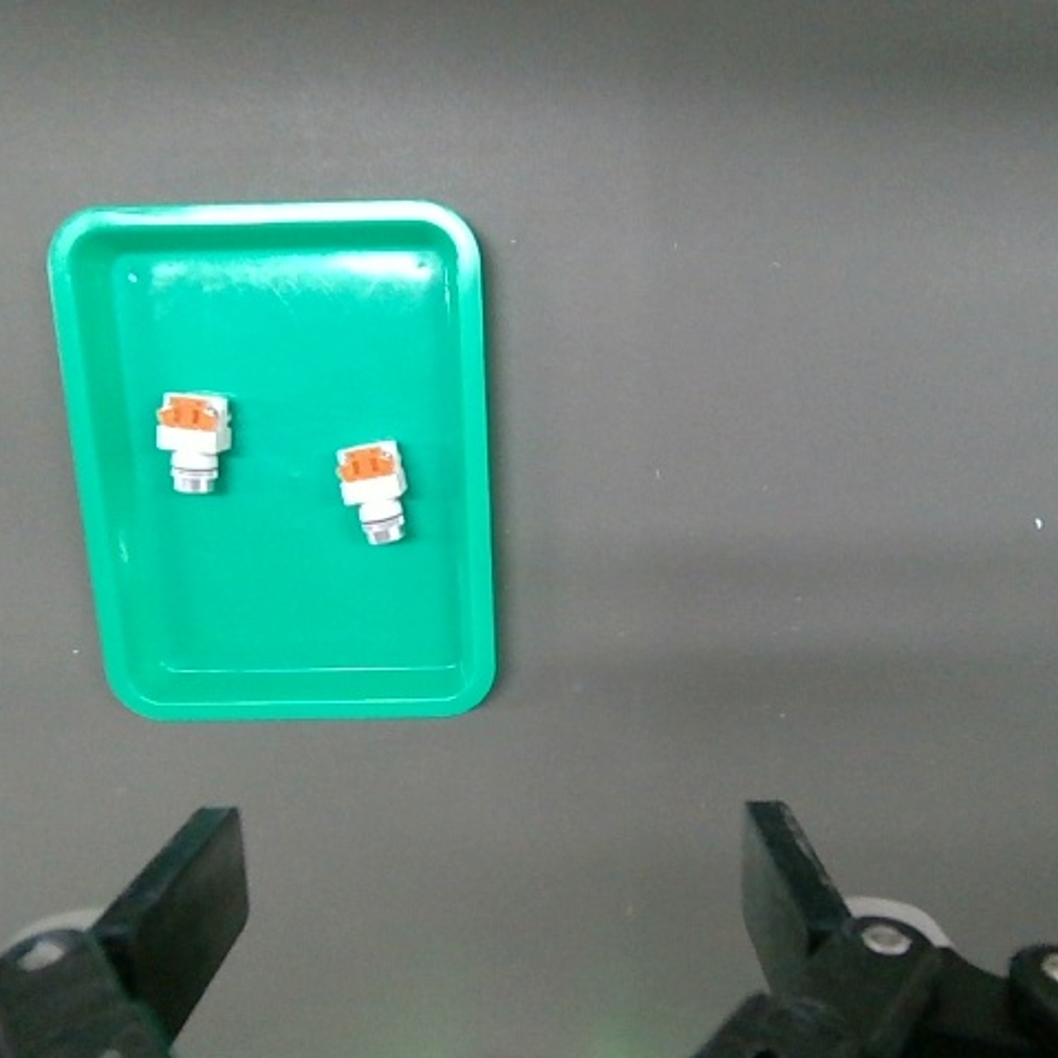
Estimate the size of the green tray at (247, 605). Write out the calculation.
Real span ≈ 33.0 cm
Opposite edges: (264, 205), (280, 716)
Apparent span = √((280 - 264)² + (716 - 205)²) = 511 px
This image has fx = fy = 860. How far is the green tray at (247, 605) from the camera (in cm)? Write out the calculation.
Depth = focal length · real span / apparent span = 860 · 33.0 / 511 = 55.5 cm
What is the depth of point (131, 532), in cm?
57.3
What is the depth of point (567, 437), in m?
0.566
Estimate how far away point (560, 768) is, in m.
0.620
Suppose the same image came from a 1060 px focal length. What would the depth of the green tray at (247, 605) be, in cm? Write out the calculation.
Depth = focal length · real span / apparent span = 1060 · 33.0 / 511 = 68.5 cm
